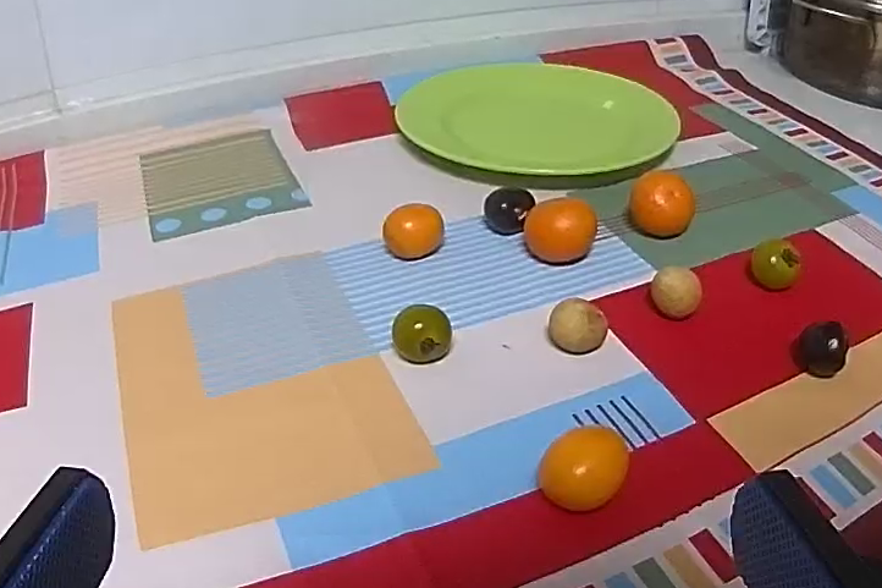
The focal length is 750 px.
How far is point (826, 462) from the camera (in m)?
0.287
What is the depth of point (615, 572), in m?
0.253
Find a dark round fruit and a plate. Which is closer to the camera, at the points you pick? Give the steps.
Dark round fruit: at (508, 207), depth ≈ 44.1 cm
Plate: at (536, 117), depth ≈ 59.8 cm
Compare the depths: 44.1 < 59.8
Answer: dark round fruit
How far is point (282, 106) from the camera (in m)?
0.611
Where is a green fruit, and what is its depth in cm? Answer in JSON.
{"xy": [420, 334], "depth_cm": 34.6}
